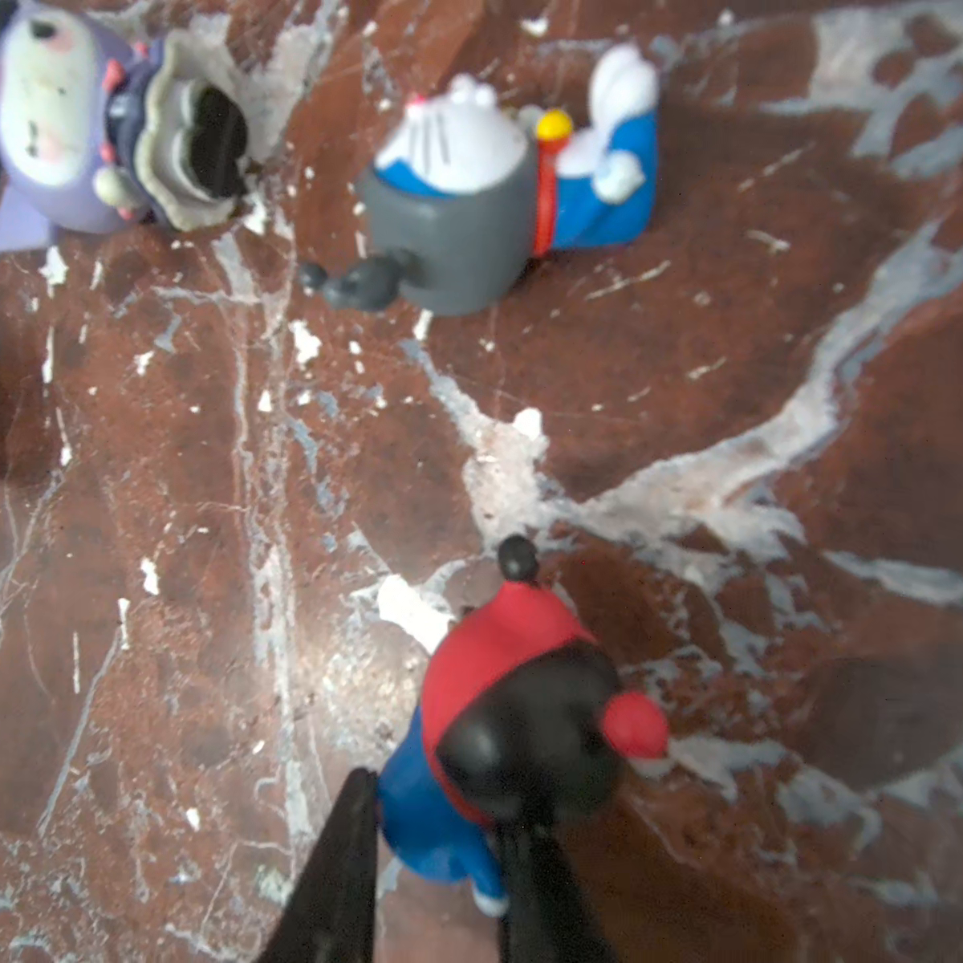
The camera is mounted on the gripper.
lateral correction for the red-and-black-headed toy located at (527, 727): Right.
